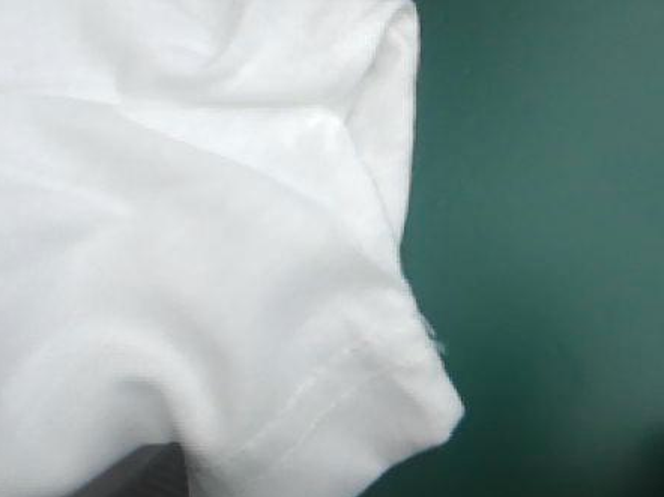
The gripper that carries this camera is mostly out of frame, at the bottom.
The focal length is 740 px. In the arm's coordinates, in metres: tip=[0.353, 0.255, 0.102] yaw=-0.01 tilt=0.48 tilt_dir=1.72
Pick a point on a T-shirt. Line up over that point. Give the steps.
T-shirt: at (215, 305)
Where the gripper would land: (436, 484)
Offset right in the picture ~ -0.036 m
Offset up in the picture ~ 0.031 m
Picture right, in the arm's axes = (cos(yaw), sin(yaw)) = (cos(-0.01), sin(-0.01)) = (1.000, -0.010)
Picture up, in the arm's axes = (-sin(yaw), cos(yaw)) = (0.010, 1.000)
Move = offset right * picture right + offset up * picture up = -0.036 * (1.000, -0.010) + 0.031 * (0.010, 1.000) = (-0.036, 0.031) m
Target = tip + move = (0.353, 0.255) + (-0.036, 0.031) = (0.317, 0.286) m
Distance to move = sqrt((-0.036)**2 + 0.031**2) = 0.048 m
Lined up before the move (within 0.02 m)? 0.048 >= 0.02, so no
